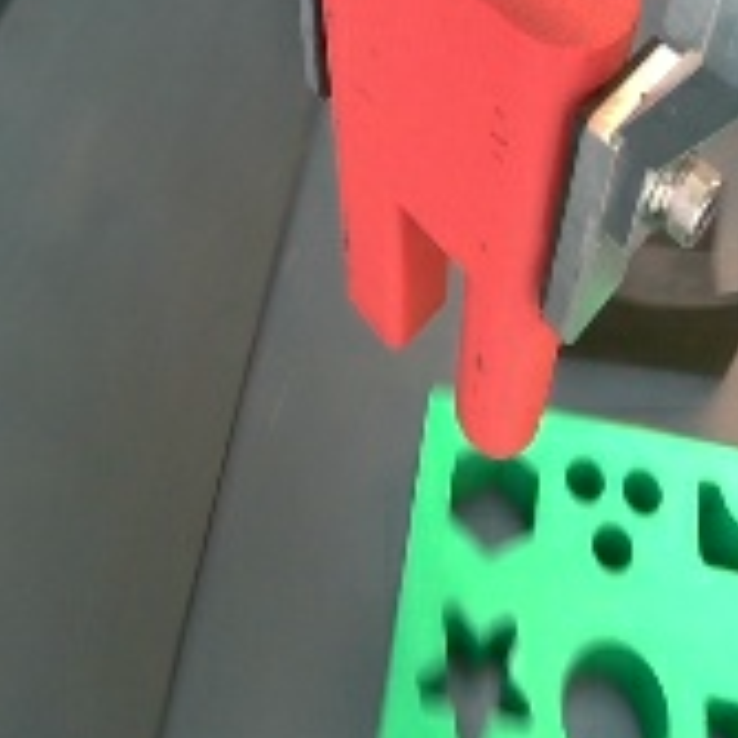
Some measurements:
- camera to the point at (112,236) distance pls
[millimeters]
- Approximately 430mm
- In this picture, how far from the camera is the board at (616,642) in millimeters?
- Approximately 354mm
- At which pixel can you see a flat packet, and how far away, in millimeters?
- Not in the image
